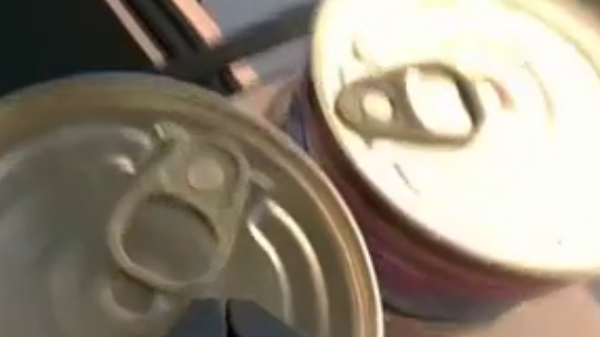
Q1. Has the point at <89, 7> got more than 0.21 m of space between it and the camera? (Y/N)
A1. Y

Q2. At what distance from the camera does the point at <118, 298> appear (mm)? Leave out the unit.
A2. 115

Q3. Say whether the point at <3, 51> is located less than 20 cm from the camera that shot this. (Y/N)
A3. N

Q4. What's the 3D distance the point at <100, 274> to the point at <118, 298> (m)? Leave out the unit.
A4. 0.005

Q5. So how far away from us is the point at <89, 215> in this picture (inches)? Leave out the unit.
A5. 4.7

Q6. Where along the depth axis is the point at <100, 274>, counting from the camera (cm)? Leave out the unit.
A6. 11.6

